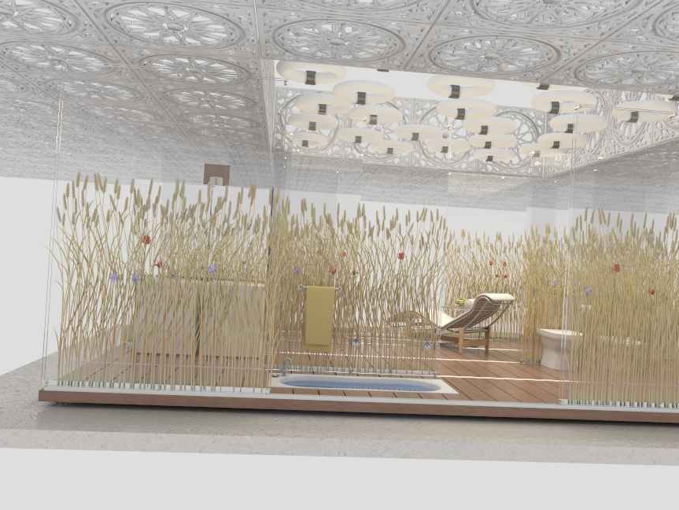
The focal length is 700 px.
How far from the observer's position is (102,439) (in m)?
4.99

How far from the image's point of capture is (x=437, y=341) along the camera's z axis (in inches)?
271

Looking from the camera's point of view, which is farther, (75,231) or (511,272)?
(511,272)

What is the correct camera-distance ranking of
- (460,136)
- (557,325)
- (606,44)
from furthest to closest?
(460,136), (557,325), (606,44)

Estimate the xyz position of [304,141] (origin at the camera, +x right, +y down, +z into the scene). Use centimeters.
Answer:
(-36, -114, 703)

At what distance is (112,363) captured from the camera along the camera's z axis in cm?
565

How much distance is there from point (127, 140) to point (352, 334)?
2.89 metres

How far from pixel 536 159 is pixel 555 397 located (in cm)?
335

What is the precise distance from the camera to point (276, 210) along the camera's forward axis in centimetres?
576

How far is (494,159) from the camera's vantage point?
474 inches

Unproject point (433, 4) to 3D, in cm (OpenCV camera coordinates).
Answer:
(60, -159, 438)

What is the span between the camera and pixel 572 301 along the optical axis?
5967mm

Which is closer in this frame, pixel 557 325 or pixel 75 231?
pixel 75 231

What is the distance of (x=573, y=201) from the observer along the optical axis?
5967 mm

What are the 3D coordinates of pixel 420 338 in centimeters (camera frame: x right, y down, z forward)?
(82, 85, 703)

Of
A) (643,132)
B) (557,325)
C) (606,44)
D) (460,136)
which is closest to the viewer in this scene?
(606,44)

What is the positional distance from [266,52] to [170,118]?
0.95 metres

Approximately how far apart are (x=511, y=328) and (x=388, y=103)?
4.43m

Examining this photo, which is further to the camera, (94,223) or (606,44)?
(94,223)

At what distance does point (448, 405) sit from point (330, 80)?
3.57 m

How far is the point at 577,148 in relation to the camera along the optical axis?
597 cm

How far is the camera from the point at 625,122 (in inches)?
236

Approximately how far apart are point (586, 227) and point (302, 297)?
2.80 metres
